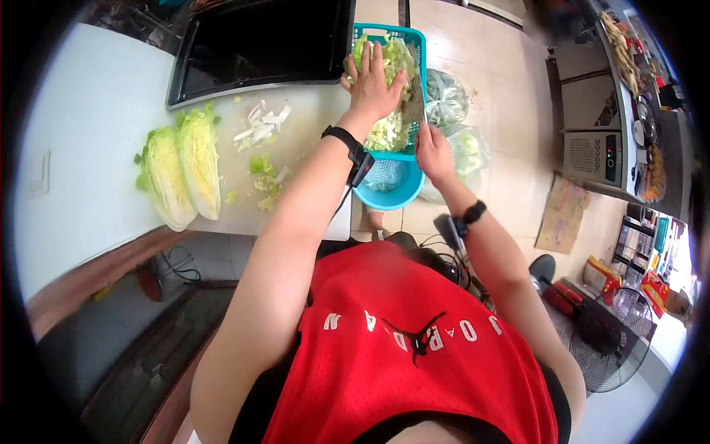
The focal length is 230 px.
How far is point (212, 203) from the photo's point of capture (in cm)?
49.1

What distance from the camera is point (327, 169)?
0.327 metres

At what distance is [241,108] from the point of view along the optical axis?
0.495 meters

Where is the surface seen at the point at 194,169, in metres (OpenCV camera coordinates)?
(-0.423, -0.139, 0.456)

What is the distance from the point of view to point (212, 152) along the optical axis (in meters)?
0.499

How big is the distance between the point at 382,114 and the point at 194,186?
49.2 cm

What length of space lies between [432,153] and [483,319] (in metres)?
0.297

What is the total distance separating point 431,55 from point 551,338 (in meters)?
1.652

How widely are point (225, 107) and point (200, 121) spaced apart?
0.088 meters

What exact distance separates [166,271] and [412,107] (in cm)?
247.0

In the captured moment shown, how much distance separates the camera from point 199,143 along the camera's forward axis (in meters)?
0.447

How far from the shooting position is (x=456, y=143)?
1.051m

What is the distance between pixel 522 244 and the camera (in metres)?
1.530

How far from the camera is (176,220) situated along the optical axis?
0.497 m

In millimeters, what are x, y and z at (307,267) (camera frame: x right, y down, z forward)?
(-66, 55, 278)

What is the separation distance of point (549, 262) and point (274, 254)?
222.8 centimetres

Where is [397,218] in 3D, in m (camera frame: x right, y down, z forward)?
(0.244, -0.029, 1.452)

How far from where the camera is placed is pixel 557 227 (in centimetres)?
137.4
